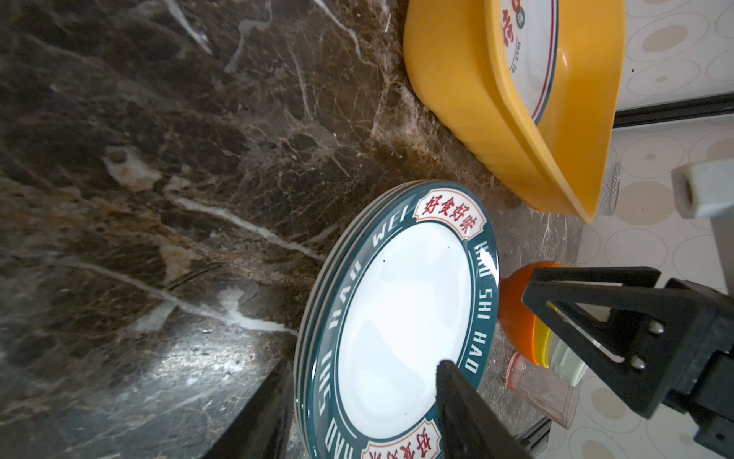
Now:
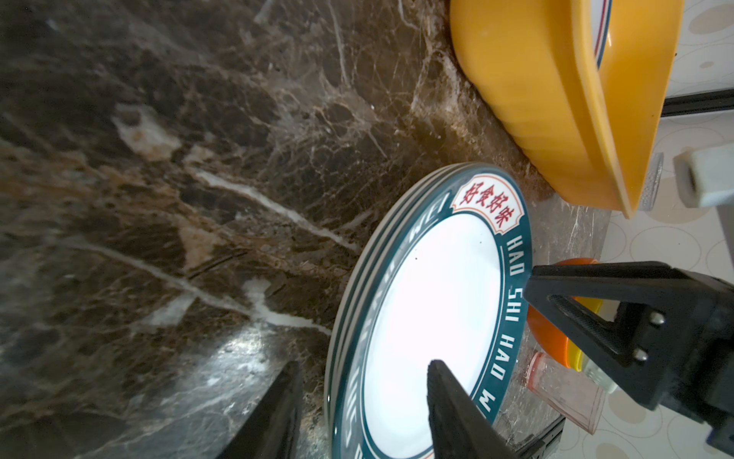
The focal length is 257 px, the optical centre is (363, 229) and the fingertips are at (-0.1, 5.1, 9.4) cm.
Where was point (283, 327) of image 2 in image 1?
[256, 332]
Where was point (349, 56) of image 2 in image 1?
[311, 93]
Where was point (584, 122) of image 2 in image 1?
[525, 143]
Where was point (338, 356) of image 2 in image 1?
[305, 355]
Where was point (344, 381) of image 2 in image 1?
[311, 379]
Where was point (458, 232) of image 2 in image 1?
[425, 239]
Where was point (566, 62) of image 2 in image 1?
[497, 97]
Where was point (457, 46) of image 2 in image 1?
[411, 79]
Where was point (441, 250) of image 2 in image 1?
[406, 256]
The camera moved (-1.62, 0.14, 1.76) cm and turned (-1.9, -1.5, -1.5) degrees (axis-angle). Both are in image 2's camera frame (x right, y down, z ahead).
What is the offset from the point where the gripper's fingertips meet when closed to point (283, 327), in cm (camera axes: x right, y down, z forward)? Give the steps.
Same point in image 1: (256, 332)
Lens distortion: small
Corrected for the turn = (256, 332) rotated by (1.9, 1.5, 1.5) degrees = (263, 319)
Shift in x = 263 − 283 = -20 px
Pixels from centre = 263 − 363 = -100 px
Depth = (focal length × move right − pixels from centre × move ahead) / shift = (257 × (-1.62) − (-100) × 1.76) / (-20) = (-416.34 − (-176)) / (-20) = -240.34 / (-20) = 12.0 cm
Right of the camera ≈ -3.7 cm
Down from the camera ≈ 4.3 cm
Offset = (right, down, depth) − fingertips = (-3.7, 4.3, 12.0) − (-0.1, 5.1, 9.4) = (-3.6, -0.8, 2.6) cm
Between the fingers? no
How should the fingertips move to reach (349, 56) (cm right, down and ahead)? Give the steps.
Same point in image 1: (311, 93)
Lens distortion: small
Corrected for the turn = (311, 93) rotated by (1.9, 1.5, 1.5) degrees = (321, 81)
Shift in x = 321 − 349 = -28 px
Pixels from centre = 321 − 363 = -42 px
Depth = (focal length × move right − pixels from centre × move ahead) / shift = (257 × (-1.62) − (-42) × 1.76) / (-28) = (-416.34 − (-73.92)) / (-28) = -342.42 / (-28) = 12.2 cm
Right of the camera ≈ -0.7 cm
Down from the camera ≈ -7.7 cm
Offset = (right, down, depth) − fingertips = (-0.7, -7.7, 12.2) − (-0.1, 5.1, 9.4) = (-0.6, -12.8, 2.8) cm
Between the fingers? no
